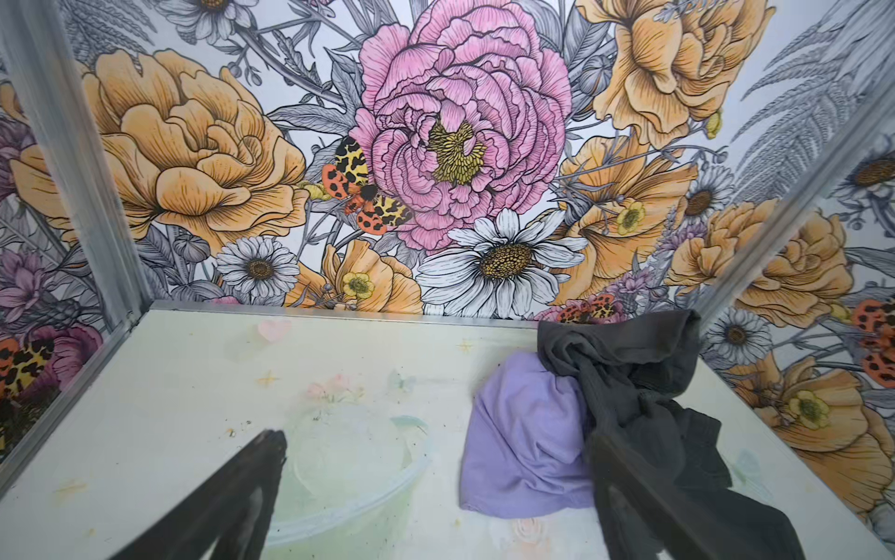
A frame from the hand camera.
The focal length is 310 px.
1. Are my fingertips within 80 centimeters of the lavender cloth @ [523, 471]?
yes
